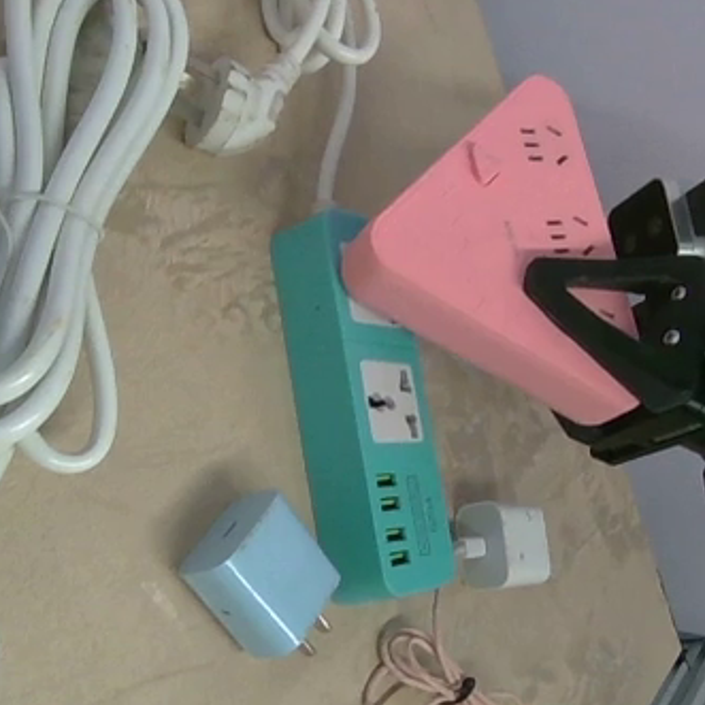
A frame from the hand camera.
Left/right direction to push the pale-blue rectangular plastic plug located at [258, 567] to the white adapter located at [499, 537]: right.
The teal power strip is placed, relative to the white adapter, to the left in this shot.
